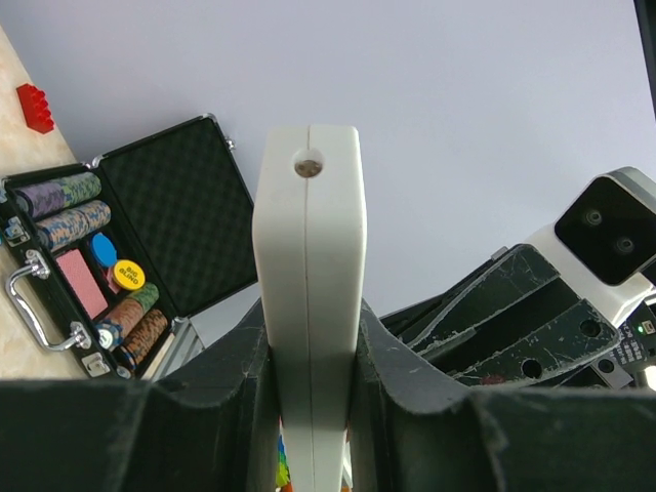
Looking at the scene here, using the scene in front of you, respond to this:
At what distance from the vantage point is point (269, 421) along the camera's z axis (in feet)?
0.32

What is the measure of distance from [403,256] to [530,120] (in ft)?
1.07

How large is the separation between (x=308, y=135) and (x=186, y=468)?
64 mm

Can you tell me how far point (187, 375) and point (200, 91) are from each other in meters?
0.75

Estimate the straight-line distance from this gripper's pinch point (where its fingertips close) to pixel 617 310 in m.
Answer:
0.15

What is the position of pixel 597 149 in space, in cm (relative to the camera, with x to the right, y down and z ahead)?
(47.8, -17.3, 79.9)

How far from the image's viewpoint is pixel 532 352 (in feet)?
0.60

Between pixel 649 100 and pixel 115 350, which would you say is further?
pixel 649 100

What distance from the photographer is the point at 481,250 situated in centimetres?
84.8

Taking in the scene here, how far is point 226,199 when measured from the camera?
0.76 m

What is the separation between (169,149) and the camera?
2.338 feet

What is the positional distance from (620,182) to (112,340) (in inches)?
21.75

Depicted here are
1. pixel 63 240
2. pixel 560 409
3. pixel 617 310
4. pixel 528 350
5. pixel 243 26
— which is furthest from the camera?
pixel 243 26

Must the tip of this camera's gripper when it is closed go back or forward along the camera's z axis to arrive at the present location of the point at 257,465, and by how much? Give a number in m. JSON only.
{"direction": "back", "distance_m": 0.068}

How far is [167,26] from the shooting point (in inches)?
27.96

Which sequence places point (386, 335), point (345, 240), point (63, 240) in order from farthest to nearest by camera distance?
point (63, 240)
point (386, 335)
point (345, 240)

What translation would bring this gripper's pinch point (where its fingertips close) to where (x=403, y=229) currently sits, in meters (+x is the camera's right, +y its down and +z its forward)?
(0.144, -0.051, 0.680)

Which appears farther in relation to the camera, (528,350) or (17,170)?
(17,170)

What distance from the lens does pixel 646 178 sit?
212mm

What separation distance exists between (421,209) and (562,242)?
0.60 m

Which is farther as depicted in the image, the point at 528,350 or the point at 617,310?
the point at 617,310

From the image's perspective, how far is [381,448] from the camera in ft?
0.22

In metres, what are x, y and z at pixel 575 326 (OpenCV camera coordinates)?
(0.104, 0.034, 0.189)

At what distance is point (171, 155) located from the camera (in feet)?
2.35

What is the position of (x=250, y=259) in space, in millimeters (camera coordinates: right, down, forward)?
(-139, 25, 789)

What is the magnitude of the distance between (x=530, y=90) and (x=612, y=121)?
16.0 centimetres

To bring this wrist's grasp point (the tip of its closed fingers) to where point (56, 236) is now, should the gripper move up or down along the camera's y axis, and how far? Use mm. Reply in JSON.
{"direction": "up", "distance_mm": 31}
